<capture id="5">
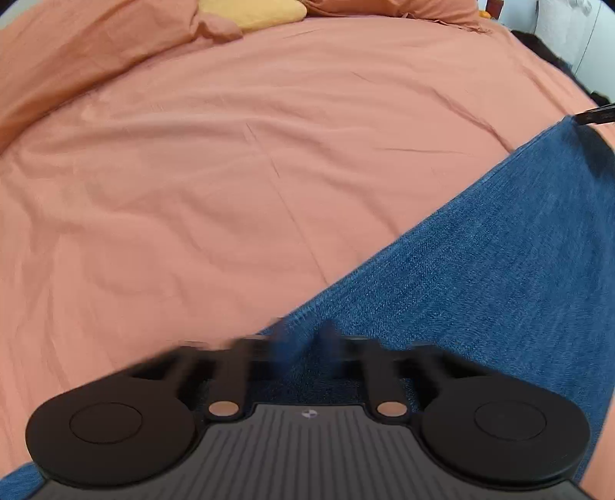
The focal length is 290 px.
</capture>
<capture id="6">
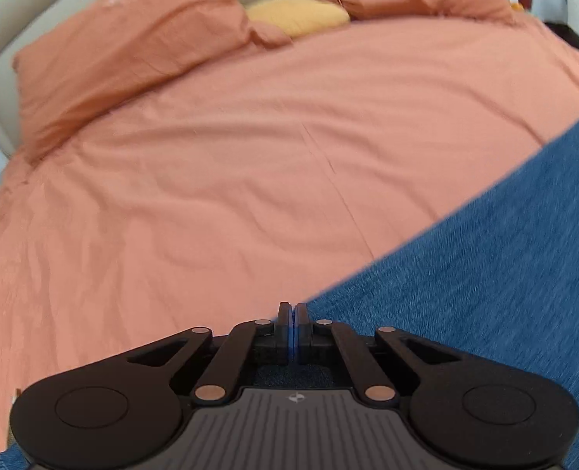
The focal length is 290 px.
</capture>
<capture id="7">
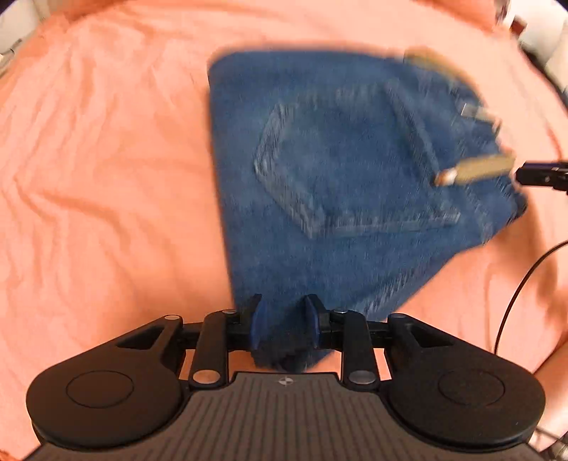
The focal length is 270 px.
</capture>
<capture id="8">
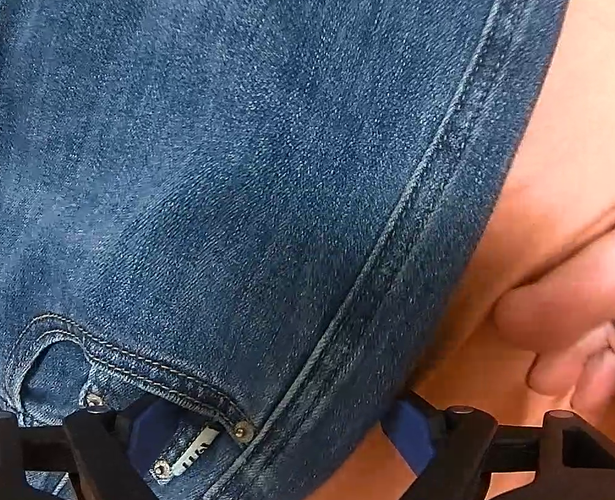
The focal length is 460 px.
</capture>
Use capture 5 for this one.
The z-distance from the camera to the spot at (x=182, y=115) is 261 millimeters.
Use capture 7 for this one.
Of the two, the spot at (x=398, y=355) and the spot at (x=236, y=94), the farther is the spot at (x=236, y=94).
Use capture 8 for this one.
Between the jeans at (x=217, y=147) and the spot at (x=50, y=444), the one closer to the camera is the spot at (x=50, y=444).
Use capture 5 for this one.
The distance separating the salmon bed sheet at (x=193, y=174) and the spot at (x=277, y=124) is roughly 91 millimeters.
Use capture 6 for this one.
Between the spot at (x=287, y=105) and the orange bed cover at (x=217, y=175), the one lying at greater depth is the spot at (x=287, y=105).
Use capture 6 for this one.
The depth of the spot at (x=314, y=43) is 450 millimeters.
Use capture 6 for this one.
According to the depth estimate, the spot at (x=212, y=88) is 416 millimeters from the camera.
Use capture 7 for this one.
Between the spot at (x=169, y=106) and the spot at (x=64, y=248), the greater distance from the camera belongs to the spot at (x=169, y=106).
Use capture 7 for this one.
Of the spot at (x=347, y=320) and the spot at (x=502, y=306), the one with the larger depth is the spot at (x=502, y=306).
